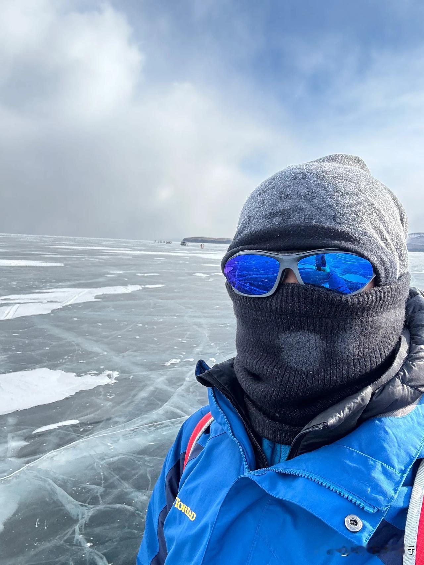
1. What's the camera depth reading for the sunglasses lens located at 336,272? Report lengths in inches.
15.7 in
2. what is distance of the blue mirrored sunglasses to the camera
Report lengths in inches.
16.2 in
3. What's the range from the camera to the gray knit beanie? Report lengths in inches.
16.0 in
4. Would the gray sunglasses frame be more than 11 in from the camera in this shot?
Yep
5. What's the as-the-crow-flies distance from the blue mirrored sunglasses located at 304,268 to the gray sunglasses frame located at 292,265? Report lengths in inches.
0.4 in
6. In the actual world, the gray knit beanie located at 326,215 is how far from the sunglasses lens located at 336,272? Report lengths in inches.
2.1 in
